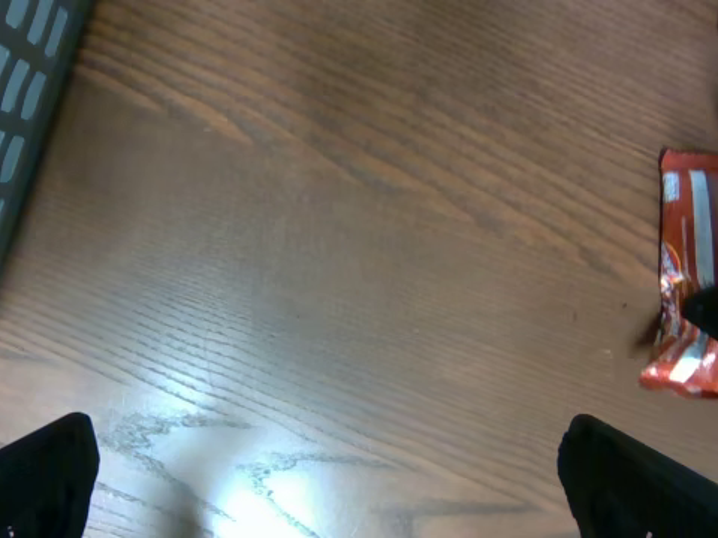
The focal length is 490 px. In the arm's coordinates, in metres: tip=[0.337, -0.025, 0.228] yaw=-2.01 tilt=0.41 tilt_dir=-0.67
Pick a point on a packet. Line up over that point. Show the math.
Packet: pixel (684, 371)
Spot straight below the gripper: (289, 298)
Error right in the picture: about 0.282 m
Error up in the picture: about -0.049 m
Picture right, in the arm's axes = (cos(yaw), sin(yaw)) = (cos(-2.01), sin(-2.01)) = (-0.425, -0.905)
Picture up, in the arm's axes = (-sin(yaw), cos(yaw)) = (0.905, -0.425)
Move = error right * picture right + error up * picture up = 0.282 * (-0.425, -0.905) + (-0.049) * (0.905, -0.425) = (-0.164, -0.234) m
New position = tip + move = (0.337, -0.025) + (-0.164, -0.234) = (0.173, -0.259) m
Length of the move = sqrt((-0.164)^2 + (-0.234)^2) = 0.286 m
Lined up before the move (within 0.02 m)? 0.286 >= 0.02, so no
